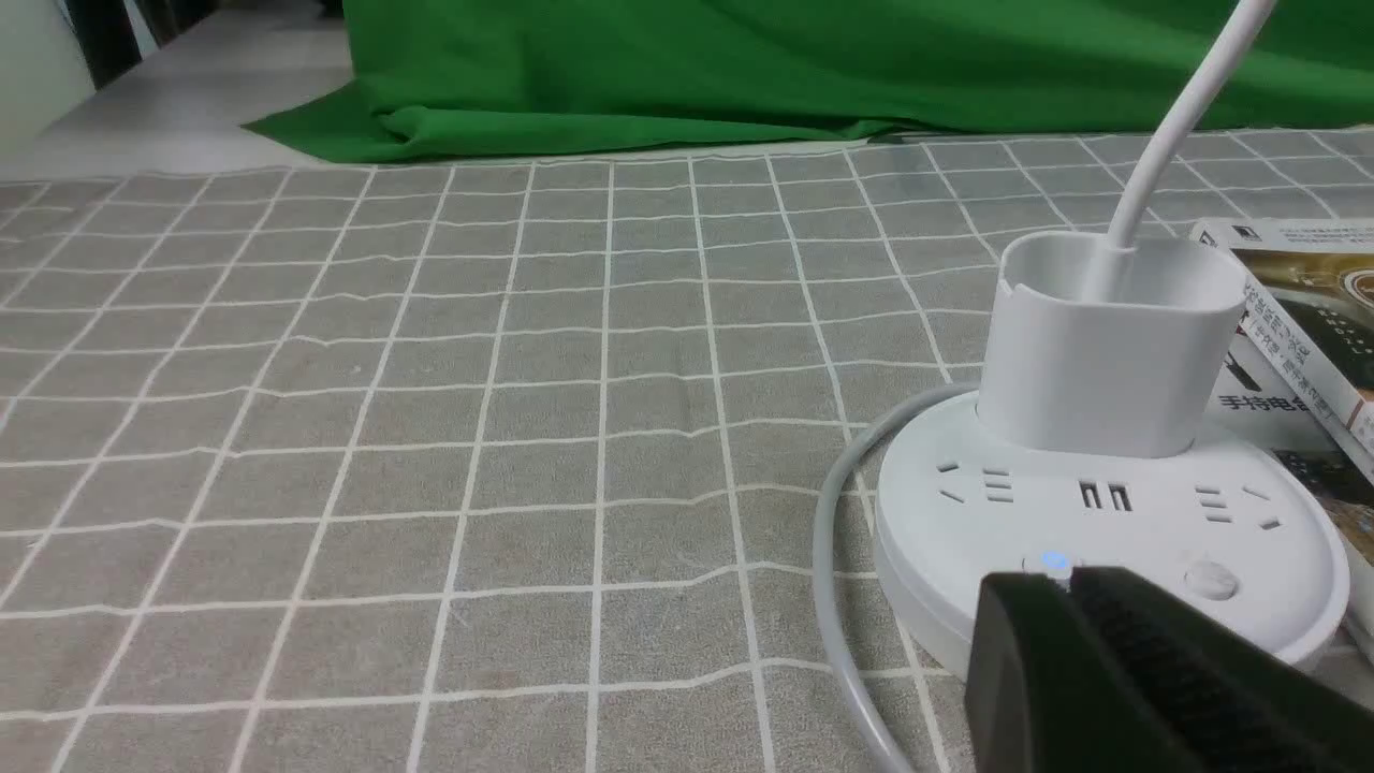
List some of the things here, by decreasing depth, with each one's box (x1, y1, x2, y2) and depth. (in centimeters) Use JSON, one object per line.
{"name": "green cloth", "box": [249, 0, 1374, 162], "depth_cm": 61.7}
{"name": "white round power strip", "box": [875, 393, 1349, 679], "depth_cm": 28.6}

